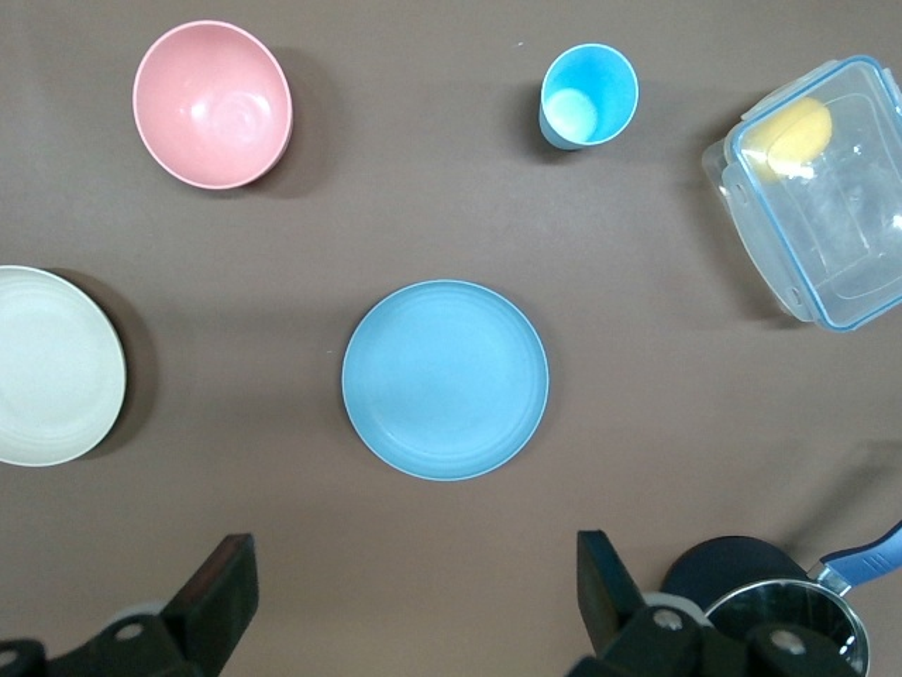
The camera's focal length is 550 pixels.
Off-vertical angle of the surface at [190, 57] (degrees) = 47
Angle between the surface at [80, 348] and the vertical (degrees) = 87
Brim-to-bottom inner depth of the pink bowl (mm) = 37
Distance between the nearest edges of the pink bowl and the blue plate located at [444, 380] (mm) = 159
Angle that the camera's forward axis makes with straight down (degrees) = 8
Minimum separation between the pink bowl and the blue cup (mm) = 214
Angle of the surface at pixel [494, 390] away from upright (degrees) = 89
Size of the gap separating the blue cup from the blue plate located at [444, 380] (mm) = 140
